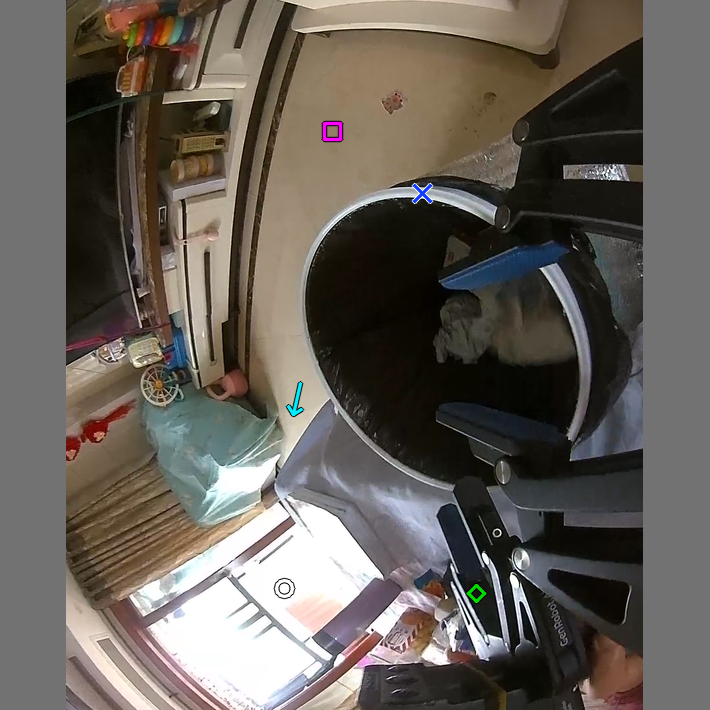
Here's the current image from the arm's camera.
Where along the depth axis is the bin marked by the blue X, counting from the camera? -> roughly 11.7 cm
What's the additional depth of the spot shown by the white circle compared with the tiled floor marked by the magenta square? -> roughly 177.6 cm
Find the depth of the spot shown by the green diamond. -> roughly 13.7 cm
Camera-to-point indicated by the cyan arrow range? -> roughly 147.1 cm
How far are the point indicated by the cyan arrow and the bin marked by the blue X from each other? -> roughly 143.8 cm
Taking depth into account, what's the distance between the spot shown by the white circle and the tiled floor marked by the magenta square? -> roughly 354.2 cm
